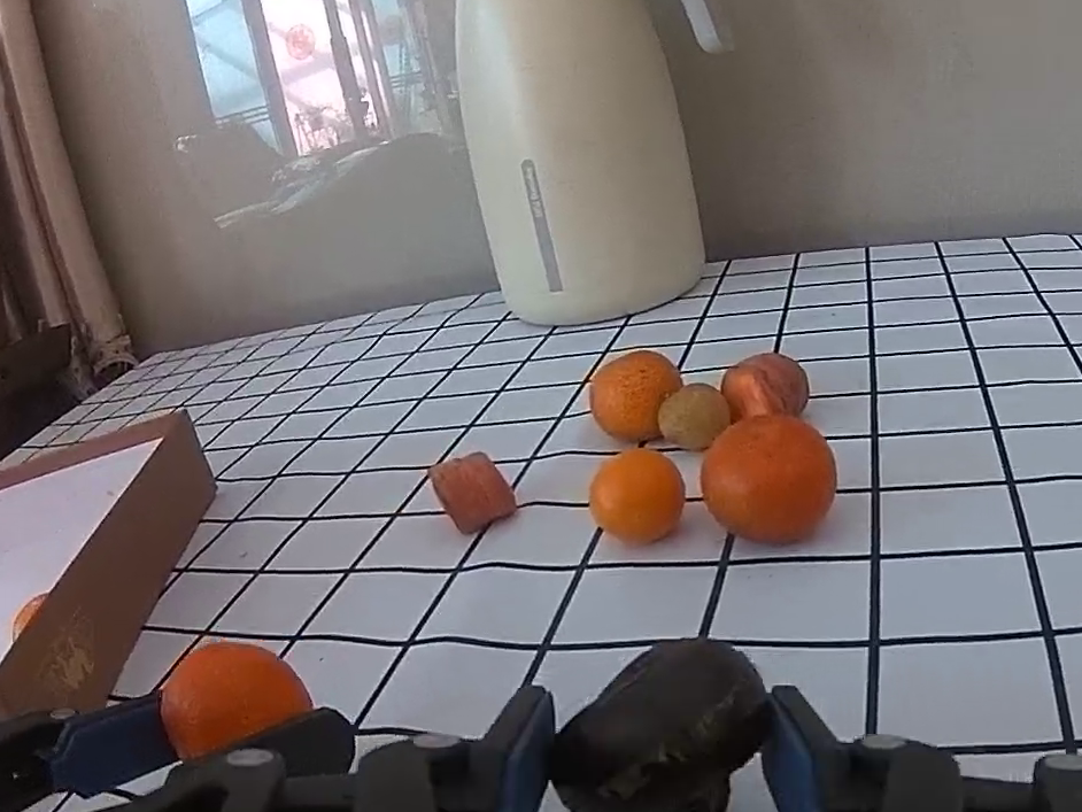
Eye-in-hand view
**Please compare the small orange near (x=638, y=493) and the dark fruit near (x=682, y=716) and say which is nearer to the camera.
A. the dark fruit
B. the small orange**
A

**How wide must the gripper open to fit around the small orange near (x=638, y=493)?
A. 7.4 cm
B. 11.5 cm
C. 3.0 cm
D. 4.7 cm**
C

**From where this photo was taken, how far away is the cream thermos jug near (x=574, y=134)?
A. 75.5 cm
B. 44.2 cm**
B

